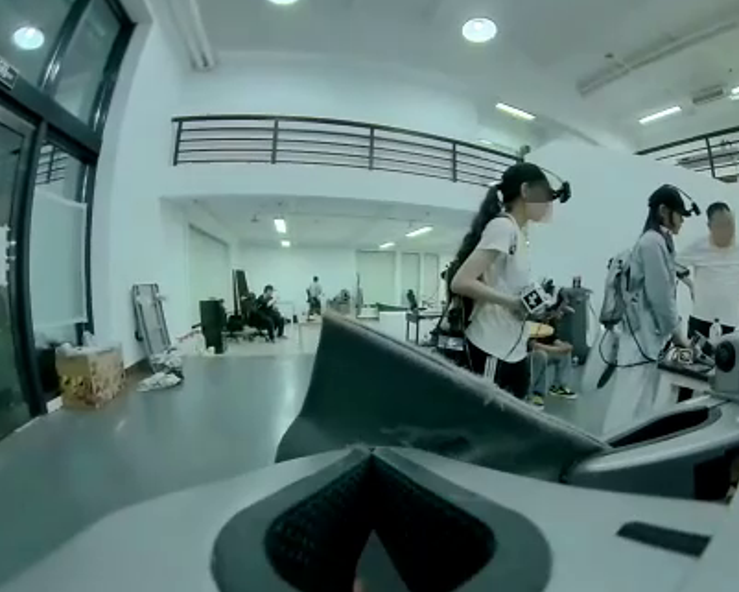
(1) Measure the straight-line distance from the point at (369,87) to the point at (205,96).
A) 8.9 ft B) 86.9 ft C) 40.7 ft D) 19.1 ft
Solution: A) 8.9 ft
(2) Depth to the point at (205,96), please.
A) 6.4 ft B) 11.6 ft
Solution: B) 11.6 ft
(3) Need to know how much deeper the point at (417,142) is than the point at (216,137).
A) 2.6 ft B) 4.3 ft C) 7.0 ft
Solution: A) 2.6 ft
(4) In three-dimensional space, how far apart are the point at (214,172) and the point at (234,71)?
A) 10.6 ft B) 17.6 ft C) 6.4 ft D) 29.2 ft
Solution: C) 6.4 ft
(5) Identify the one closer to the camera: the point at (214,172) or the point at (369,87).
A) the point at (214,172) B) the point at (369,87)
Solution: A) the point at (214,172)
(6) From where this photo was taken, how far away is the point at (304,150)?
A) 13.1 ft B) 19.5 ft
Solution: A) 13.1 ft
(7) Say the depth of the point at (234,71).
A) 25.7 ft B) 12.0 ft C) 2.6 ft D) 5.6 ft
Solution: B) 12.0 ft
